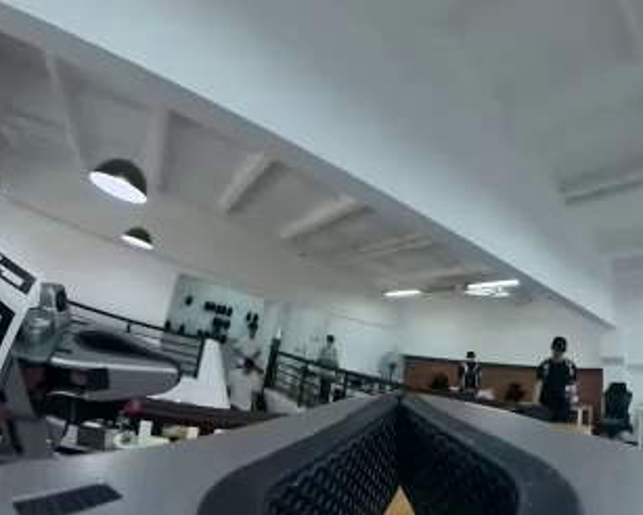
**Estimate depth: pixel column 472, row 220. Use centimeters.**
It's about 201.9 cm away.

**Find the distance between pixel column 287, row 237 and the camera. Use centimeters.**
688.3 cm or so.

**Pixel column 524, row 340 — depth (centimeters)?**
I'd estimate 564.0 cm.

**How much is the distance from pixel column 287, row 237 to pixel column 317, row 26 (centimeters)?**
The distance is about 540.6 cm.

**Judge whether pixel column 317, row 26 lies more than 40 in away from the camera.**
Yes.

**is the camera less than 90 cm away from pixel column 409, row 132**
No.

